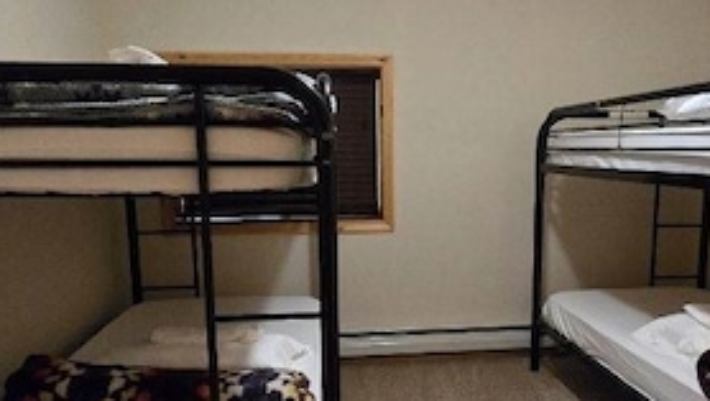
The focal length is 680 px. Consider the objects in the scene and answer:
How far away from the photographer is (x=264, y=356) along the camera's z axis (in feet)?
7.02

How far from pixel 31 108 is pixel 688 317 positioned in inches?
87.0

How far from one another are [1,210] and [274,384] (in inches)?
44.7

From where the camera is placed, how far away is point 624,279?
3.75 m

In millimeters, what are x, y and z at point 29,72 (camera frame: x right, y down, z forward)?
(-690, -264, 1575)

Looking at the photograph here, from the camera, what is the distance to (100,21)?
3527 mm

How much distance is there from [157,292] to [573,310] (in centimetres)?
213

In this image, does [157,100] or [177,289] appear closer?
[157,100]

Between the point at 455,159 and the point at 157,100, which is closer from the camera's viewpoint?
the point at 157,100

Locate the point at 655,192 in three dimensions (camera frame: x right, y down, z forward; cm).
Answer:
(169, -4, 369)

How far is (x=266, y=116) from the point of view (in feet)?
5.24

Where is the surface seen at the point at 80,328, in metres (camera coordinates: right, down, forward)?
(-1.16, 0.56, 2.98)

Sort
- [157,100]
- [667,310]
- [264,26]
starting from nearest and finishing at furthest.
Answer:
[157,100] < [667,310] < [264,26]

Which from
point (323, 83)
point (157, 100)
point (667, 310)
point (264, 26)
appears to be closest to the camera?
point (157, 100)

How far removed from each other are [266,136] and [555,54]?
251cm

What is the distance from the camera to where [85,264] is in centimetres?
309

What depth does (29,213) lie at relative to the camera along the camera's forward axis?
2.50 m

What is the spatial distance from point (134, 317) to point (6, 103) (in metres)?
1.53

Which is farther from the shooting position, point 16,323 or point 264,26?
point 264,26

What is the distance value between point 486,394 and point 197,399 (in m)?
1.77

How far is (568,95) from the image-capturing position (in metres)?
3.68

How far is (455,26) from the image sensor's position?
11.8ft

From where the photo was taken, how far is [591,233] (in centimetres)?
374
